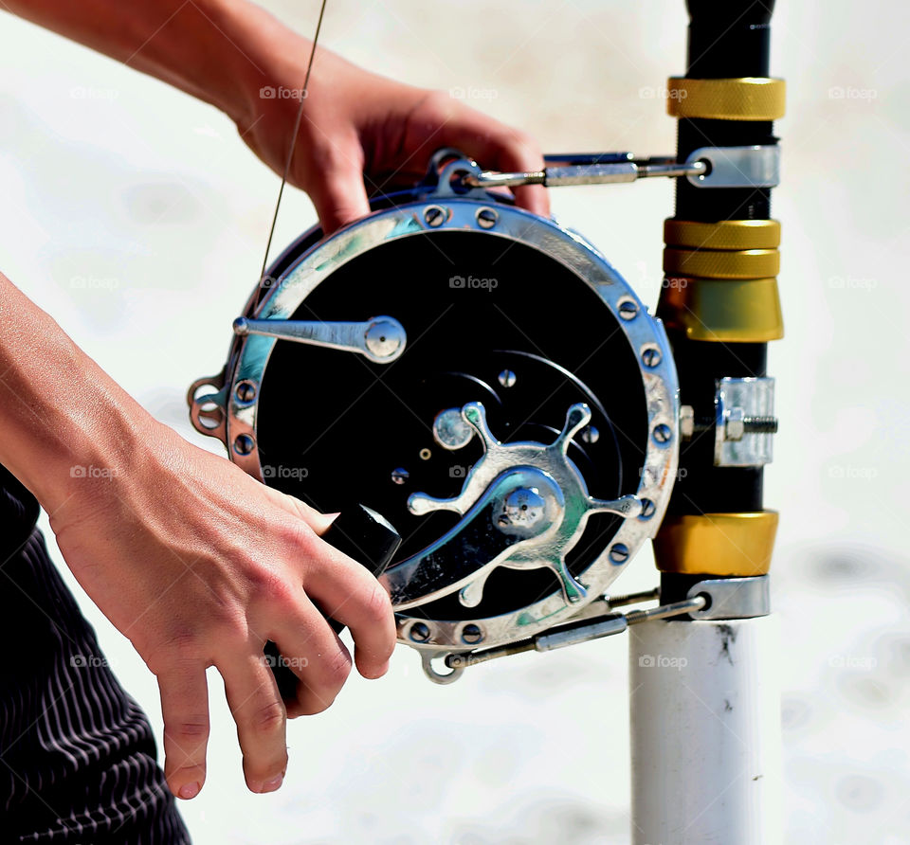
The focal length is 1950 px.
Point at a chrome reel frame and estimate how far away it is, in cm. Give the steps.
Location: (495, 223)
Opposite edges: (305, 234), (635, 552)
Size in pixels = sqrt((635 - 305)^2 + (552 - 234)^2) = 458 px
Real size ≈ 18.2 cm
Distance = focal length * real size / size in pixels = 1950 * 18.2 / 458 = 77.5 cm
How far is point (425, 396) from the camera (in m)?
0.774
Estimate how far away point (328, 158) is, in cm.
87.8
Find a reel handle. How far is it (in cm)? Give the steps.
Location: (359, 548)
Opposite edges: (278, 690), (378, 513)
Size in pixels = sqrt((378 - 278)^2 + (690 - 513)^2) = 203 px
Real size ≈ 7.6 cm
Distance = focal length * real size / size in pixels = 1950 * 7.6 / 203 = 73.0 cm
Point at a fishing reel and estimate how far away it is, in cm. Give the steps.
Location: (462, 404)
Opposite edges: (348, 225), (609, 631)
Size in pixels = sqrt((609 - 348)^2 + (631 - 225)^2) = 483 px
Real size ≈ 19.2 cm
Distance = focal length * real size / size in pixels = 1950 * 19.2 / 483 = 77.5 cm
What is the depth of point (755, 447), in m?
0.808
